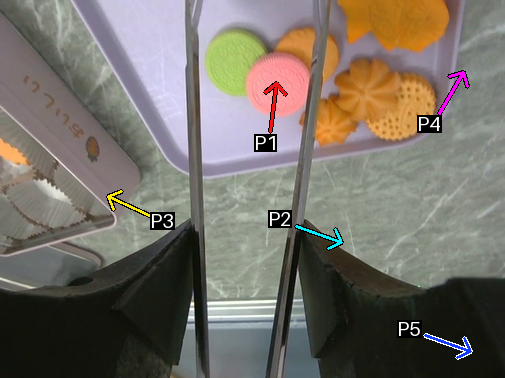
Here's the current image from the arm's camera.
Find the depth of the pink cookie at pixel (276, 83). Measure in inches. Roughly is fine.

8

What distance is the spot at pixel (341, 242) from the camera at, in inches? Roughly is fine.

14

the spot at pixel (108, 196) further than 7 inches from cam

yes

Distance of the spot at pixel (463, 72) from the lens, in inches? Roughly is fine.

8

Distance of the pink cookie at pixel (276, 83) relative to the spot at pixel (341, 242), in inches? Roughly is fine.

8

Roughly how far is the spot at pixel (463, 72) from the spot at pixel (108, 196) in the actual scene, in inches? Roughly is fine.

11

